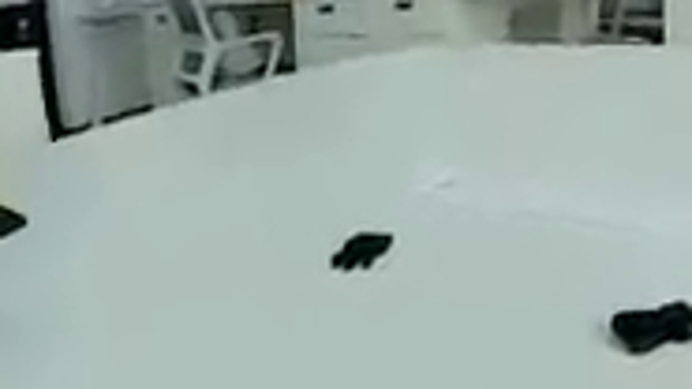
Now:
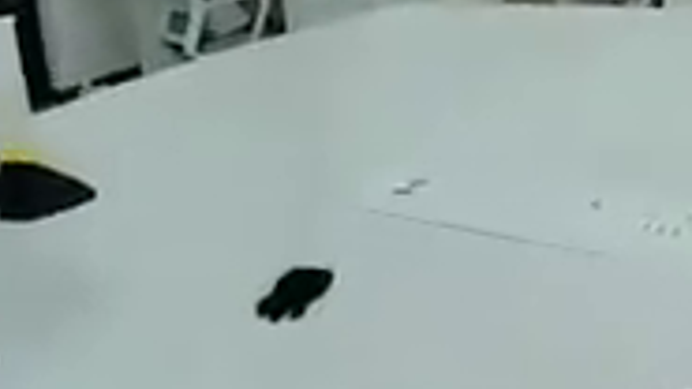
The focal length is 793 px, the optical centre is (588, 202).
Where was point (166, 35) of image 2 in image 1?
[180, 74]
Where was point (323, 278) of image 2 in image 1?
[380, 244]
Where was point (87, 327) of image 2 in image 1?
[181, 288]
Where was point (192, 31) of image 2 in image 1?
[206, 71]
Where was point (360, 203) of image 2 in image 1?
[406, 201]
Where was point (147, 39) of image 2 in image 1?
[161, 77]
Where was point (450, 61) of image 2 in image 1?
[471, 94]
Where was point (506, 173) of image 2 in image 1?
[528, 179]
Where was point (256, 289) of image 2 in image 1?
[325, 260]
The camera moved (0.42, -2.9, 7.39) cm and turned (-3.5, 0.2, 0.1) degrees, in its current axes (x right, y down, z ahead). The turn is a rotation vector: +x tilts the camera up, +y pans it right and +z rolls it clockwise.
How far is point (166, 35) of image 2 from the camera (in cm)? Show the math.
In image 1: (180, 74)
Lens distortion: too large to triangulate
Estimated depth ≈ 328.4 cm
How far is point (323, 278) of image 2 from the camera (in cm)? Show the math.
In image 1: (380, 244)
Lens distortion: too large to triangulate
Estimated depth ≈ 30.2 cm
